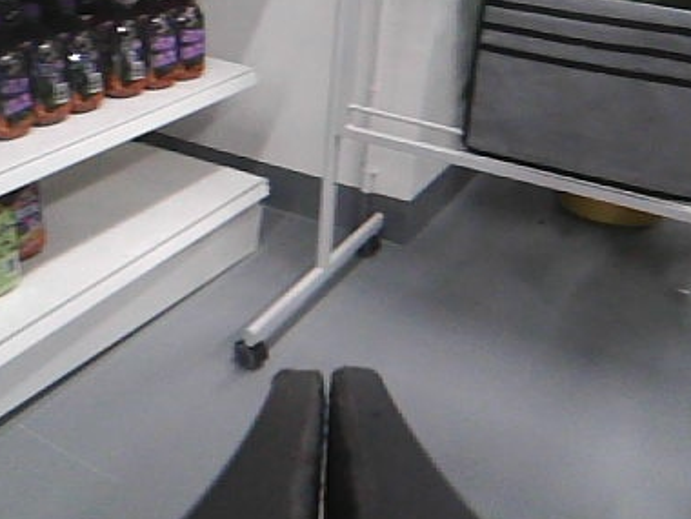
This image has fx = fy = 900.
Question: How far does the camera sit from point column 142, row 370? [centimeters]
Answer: 164.2

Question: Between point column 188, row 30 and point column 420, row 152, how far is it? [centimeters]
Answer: 51.1

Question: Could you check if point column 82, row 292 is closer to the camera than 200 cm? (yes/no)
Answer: Yes.

